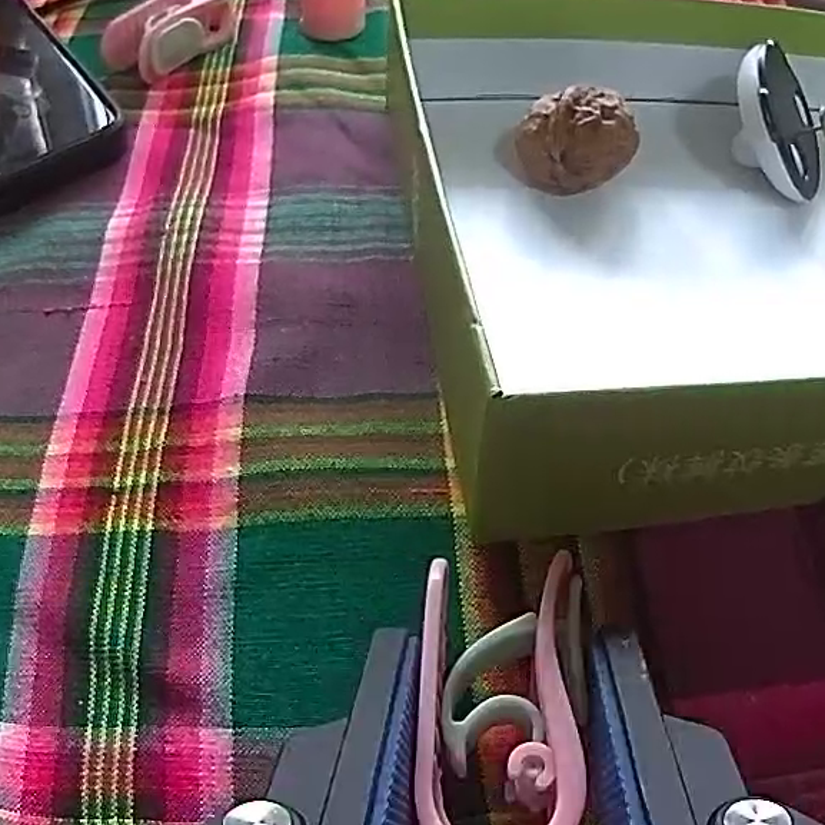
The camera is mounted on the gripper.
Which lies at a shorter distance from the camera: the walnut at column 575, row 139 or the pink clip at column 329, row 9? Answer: the walnut
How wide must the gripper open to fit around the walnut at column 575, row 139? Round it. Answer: 3 centimeters
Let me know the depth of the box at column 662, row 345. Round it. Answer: 18 centimeters
